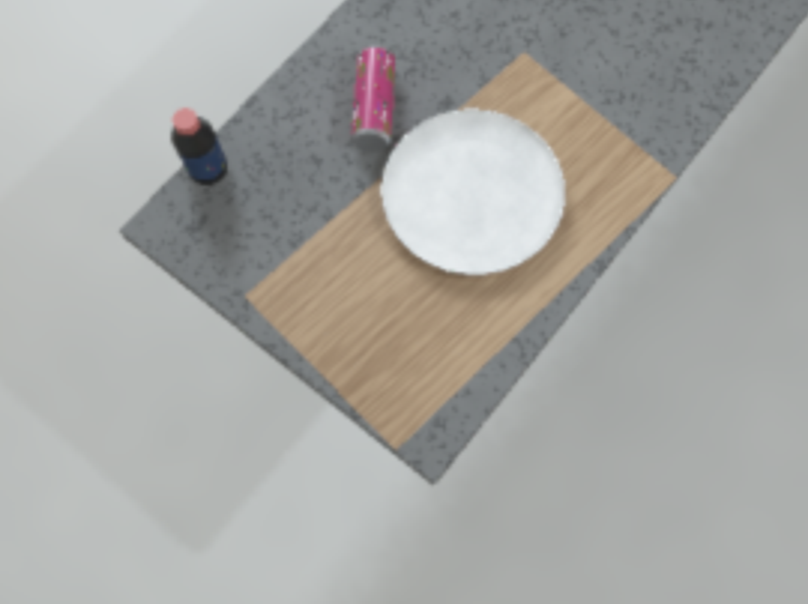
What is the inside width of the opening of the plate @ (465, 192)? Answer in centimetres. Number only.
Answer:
23.6
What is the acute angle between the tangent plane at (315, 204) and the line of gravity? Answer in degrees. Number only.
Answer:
90
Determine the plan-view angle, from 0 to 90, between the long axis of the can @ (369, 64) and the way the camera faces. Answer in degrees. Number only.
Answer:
5
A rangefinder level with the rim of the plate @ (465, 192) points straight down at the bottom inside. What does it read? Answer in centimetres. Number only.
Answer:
2.2
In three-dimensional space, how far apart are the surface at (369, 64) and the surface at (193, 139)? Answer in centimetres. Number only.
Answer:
26.0
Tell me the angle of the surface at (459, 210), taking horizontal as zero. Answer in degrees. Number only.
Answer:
0
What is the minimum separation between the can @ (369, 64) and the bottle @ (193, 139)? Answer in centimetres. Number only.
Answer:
17.0
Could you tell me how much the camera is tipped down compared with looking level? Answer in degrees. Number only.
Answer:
70
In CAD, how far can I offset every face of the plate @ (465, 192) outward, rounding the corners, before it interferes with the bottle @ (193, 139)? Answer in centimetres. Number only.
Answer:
21.4
